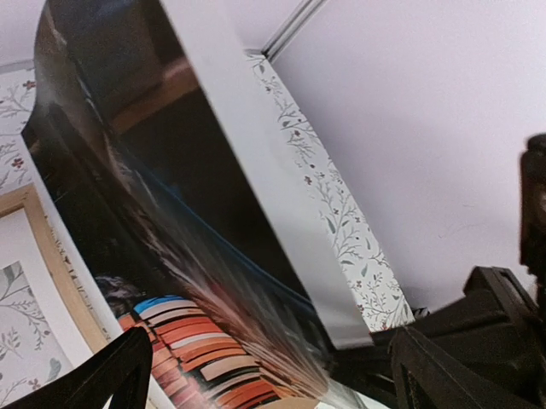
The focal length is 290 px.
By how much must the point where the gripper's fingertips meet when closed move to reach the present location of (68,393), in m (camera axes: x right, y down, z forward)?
(-0.050, -0.004, -0.045)

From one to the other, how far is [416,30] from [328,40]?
0.662 ft

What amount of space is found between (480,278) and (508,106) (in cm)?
43.8

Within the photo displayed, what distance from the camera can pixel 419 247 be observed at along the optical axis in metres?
0.567

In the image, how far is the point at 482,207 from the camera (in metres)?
0.451

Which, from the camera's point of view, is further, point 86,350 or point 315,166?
point 315,166

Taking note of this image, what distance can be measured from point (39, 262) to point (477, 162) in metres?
0.657

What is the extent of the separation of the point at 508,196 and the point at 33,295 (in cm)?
70.9

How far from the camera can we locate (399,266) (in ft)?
2.006

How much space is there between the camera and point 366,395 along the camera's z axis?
10.5cm

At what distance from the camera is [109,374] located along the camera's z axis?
0.065 m

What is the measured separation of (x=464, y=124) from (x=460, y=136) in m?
0.024

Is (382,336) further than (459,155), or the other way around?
(459,155)

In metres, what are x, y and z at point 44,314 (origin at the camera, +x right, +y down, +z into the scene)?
(-0.226, 0.115, 0.215)

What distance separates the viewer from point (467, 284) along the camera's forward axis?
0.131 metres

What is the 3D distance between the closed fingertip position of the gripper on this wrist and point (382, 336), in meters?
0.049

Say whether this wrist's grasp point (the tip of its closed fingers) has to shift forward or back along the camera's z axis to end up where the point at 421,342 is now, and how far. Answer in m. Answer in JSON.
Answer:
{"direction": "back", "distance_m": 0.018}

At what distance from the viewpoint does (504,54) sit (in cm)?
33.9

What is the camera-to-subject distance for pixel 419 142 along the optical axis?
507mm

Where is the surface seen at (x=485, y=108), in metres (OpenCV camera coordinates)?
(0.378, -0.162, 0.398)

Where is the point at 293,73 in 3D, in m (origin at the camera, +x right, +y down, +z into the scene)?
(0.057, -0.306, 0.656)

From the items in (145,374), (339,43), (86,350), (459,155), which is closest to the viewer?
(145,374)

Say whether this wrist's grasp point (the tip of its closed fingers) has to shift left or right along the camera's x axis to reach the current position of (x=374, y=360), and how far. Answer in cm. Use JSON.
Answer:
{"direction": "right", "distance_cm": 4.1}

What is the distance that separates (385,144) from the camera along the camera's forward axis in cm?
55.8

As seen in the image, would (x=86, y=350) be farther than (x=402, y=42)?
No

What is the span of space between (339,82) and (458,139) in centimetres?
27.7

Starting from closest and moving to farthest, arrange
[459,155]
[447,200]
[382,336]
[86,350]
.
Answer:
1. [382,336]
2. [86,350]
3. [459,155]
4. [447,200]
